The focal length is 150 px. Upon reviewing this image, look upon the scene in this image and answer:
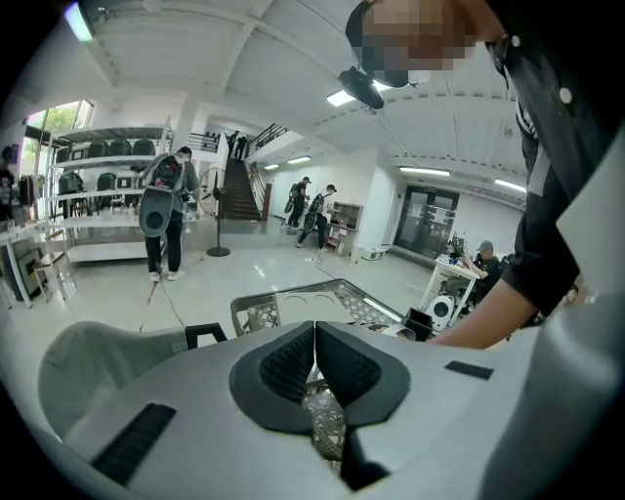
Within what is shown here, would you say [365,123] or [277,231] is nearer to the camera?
[365,123]

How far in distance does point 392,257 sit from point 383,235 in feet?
2.558

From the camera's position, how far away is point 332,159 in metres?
3.883

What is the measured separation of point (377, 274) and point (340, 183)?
100.91 inches

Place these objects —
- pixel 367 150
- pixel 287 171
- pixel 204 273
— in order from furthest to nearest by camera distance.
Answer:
1. pixel 287 171
2. pixel 367 150
3. pixel 204 273

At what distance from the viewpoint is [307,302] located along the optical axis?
0.505 metres

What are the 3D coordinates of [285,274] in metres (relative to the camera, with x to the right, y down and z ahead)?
(-0.412, 0.388, 2.185)

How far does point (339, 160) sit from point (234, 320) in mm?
4387

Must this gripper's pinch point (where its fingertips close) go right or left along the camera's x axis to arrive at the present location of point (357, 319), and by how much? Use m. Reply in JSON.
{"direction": "right", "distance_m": 0.170}

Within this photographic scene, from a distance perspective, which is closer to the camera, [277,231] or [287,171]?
[277,231]

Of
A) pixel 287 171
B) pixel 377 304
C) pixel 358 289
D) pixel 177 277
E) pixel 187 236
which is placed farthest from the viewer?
pixel 287 171

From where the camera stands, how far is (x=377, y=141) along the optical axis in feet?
8.958

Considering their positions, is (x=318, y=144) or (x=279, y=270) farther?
(x=318, y=144)

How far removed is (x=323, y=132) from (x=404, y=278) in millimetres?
3501

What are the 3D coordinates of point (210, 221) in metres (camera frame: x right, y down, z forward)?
(-1.867, -0.512, 2.356)

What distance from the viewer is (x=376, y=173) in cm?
316.6

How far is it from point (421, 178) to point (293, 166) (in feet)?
14.404

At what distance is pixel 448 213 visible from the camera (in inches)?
147.31

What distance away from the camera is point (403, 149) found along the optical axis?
2735 mm

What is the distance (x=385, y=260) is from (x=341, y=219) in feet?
5.623

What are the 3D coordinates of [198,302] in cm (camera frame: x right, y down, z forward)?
(-115.1, 53.6, 122.6)

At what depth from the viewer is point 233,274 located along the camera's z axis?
73.35 inches

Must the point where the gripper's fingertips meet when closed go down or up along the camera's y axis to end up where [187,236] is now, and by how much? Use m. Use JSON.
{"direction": "up", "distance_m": 0.268}

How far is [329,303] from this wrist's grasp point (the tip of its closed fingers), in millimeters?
444

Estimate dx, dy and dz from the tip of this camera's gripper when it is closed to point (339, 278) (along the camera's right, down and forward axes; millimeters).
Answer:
(148, 122, 744)

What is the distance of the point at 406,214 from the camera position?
4752 mm

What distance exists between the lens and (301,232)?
3729 millimetres
